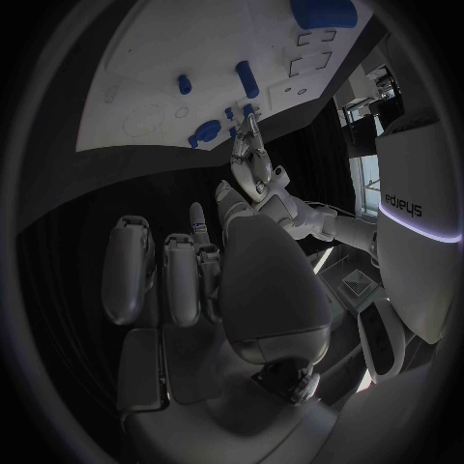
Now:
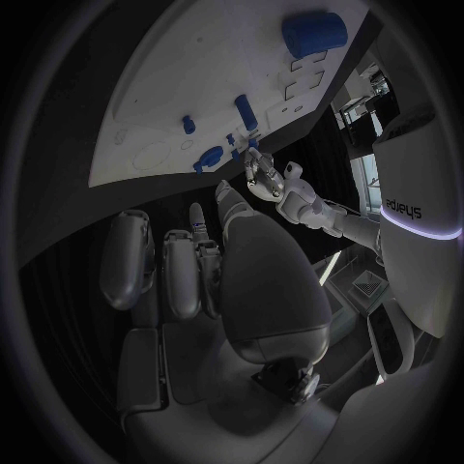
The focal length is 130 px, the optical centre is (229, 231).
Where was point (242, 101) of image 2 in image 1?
[243, 68]
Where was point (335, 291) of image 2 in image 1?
[325, 286]
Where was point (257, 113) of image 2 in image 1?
[259, 88]
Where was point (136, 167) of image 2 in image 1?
[127, 133]
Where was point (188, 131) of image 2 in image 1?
[183, 91]
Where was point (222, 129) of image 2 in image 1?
[221, 99]
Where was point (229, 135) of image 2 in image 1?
[228, 109]
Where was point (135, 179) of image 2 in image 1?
[126, 147]
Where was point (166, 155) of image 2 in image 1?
[160, 122]
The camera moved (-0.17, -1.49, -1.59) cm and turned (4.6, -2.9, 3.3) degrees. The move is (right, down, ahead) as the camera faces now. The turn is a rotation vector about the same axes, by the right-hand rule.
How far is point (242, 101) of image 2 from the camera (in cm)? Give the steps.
In image 1: (243, 68)
Lens distortion: too large to triangulate
Estimated depth ≈ 13.0 cm
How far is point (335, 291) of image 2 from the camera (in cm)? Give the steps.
In image 1: (325, 286)
Lens distortion: too large to triangulate
Estimated depth ≈ 167.8 cm
